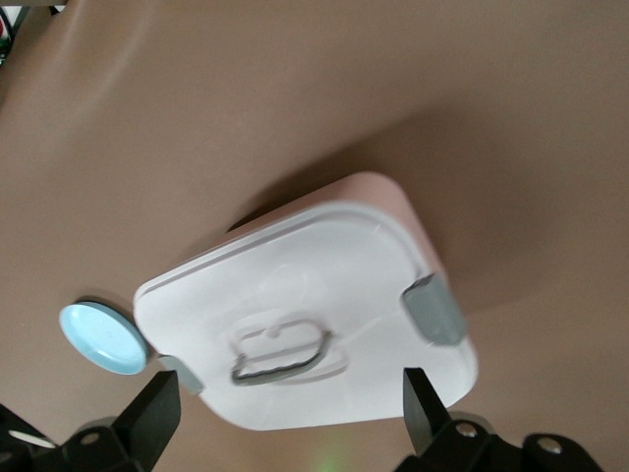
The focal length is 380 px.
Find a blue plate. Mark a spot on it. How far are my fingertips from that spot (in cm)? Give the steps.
Where the fingertips would meet: pixel (291, 376), depth ≈ 16.4 cm
Blue plate: pixel (94, 328), depth ≈ 73.3 cm
Ahead = object depth - fingertip depth = 73.3 - 16.4 = 56.9 cm
Right of the fingertips ≈ -42.0 cm
Down from the fingertips ≈ 11.8 cm
Total distance = sqrt(ahead^2 + right^2 + down^2) = sqrt(56.9^2 + (-42.0)^2 + 11.8^2) = 71.7 cm
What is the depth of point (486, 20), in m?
0.322
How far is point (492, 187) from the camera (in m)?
0.393
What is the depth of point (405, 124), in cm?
38.5
